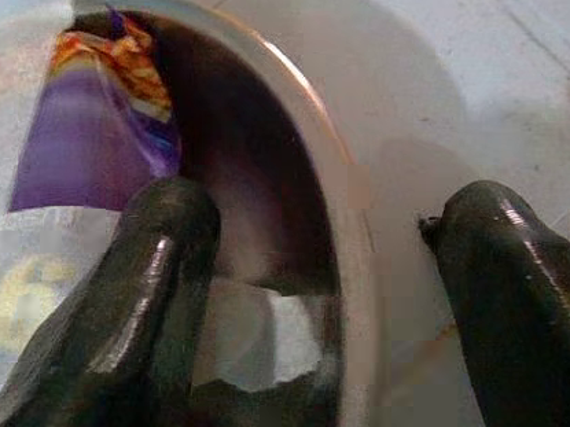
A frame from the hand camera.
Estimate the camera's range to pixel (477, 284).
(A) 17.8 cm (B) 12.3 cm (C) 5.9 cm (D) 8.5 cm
(D) 8.5 cm
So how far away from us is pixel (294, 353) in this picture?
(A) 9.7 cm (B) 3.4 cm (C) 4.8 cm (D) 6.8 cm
(A) 9.7 cm
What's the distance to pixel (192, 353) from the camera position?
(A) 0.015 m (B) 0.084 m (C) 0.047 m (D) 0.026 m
(B) 0.084 m
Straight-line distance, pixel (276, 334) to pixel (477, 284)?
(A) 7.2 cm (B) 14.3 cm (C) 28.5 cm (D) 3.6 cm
(D) 3.6 cm
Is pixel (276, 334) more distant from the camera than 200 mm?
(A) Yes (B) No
(B) No
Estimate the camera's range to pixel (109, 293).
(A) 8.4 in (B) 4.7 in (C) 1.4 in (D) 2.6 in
(D) 2.6 in
